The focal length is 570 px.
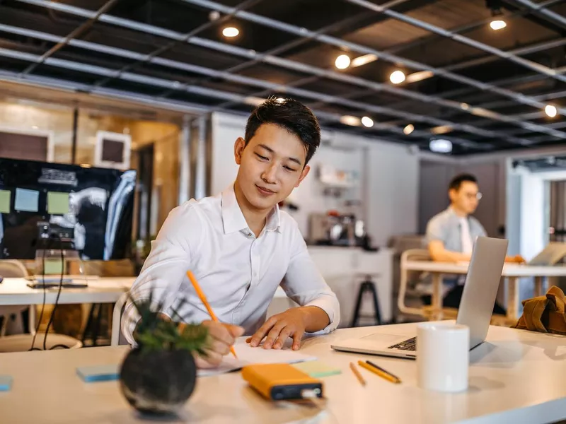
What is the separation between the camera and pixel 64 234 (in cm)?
246

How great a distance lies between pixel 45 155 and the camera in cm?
659

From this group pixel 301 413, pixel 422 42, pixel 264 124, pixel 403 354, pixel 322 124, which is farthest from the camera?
pixel 322 124

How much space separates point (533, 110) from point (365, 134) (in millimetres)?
2692

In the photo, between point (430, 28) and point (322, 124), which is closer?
point (430, 28)

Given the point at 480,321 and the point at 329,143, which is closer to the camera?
the point at 480,321

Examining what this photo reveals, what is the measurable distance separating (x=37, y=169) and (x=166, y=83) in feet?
14.1

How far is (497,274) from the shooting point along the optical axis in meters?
1.28

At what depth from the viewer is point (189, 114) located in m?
6.86

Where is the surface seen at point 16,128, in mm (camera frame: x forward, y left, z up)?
(6367, 2980, 938)

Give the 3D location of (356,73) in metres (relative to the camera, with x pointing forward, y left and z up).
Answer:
(5.95, -0.76, 1.44)

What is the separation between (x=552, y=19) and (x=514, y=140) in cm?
504

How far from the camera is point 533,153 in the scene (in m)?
9.50

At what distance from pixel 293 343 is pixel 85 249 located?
151 centimetres

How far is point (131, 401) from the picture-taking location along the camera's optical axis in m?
0.75

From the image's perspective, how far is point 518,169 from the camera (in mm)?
9852

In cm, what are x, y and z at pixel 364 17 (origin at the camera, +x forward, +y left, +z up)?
(450, -65, 154)

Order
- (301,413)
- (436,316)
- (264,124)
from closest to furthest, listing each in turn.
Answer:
(301,413) → (264,124) → (436,316)

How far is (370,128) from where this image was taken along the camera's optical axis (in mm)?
8719

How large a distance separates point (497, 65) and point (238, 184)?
477cm

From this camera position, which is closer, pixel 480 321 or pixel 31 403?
pixel 31 403

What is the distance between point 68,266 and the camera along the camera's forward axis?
117 inches

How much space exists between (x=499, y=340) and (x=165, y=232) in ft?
3.05
